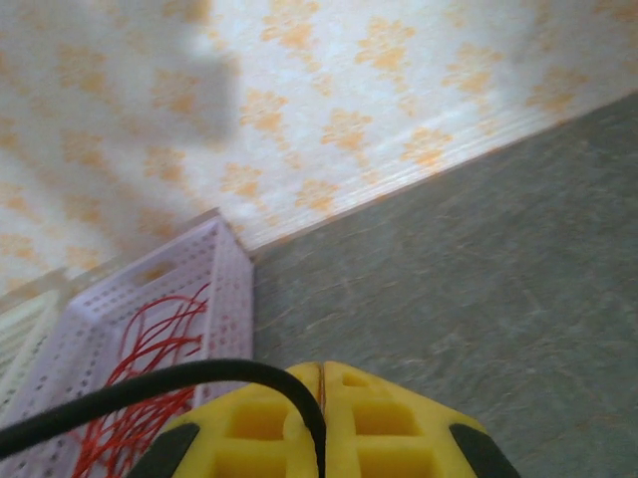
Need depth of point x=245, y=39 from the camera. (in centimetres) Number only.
37.6
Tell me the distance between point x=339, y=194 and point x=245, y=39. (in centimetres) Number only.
20.4
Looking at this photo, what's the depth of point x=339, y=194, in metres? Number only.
0.490
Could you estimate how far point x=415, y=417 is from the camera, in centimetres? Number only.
6.7
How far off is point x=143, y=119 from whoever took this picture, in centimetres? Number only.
43.0
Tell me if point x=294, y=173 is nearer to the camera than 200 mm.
no
